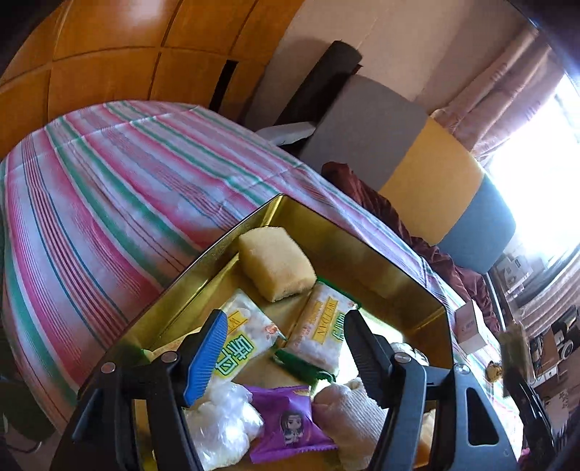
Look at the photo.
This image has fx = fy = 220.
In a nearest-first ordering of the yellow sponge and the purple wrapper by distance from the camera, would placing the purple wrapper second be correct or wrong?
Answer:
Wrong.
Which side of the white box at (470,326) would you tap to send it away from the middle of the picture, right or left?
Answer:
Left.
